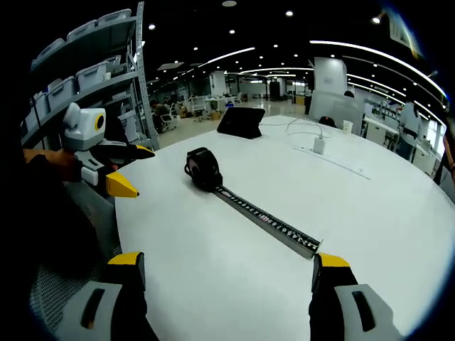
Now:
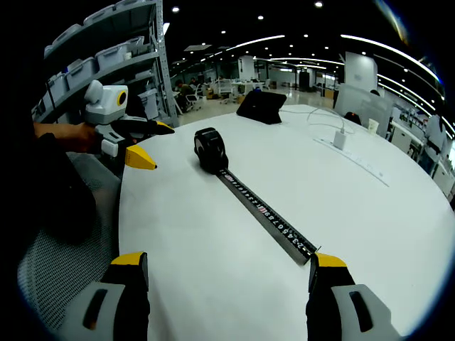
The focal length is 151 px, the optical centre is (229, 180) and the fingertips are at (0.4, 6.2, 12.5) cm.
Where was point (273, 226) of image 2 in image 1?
[278, 231]
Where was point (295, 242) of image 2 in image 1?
[300, 240]
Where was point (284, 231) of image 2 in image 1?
[288, 233]
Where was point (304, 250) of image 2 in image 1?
[309, 245]
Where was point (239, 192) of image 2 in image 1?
[239, 206]
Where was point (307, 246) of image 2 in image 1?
[311, 242]
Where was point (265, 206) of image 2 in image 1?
[266, 214]
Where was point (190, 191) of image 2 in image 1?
[188, 210]
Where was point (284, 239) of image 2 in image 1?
[290, 240]
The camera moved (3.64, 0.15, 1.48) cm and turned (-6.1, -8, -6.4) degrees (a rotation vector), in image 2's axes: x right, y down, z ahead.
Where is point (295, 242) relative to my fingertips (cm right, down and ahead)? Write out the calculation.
In image 1: (300, 240)
Lens distortion: too large to triangulate
Estimated depth: about 17.0 cm
Right of the camera: about 8.5 cm
Down from the camera: about 8.0 cm
From the fingertips = (right, down, depth) - fingertips = (8.5, 8.0, 17.0) - (0.4, 6.2, 12.5) = (8.1, 1.8, 4.5) cm
Between the fingers? no
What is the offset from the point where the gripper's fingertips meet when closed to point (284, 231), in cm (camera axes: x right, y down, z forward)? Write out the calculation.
In image 1: (288, 233)
Lens distortion: too large to triangulate
Estimated depth: about 18.7 cm
Right of the camera: about 7.4 cm
Down from the camera: about 6.9 cm
From the fingertips = (right, down, depth) - fingertips = (7.4, 6.9, 18.7) - (0.4, 6.2, 12.5) = (7.0, 0.7, 6.2) cm
Between the fingers? no
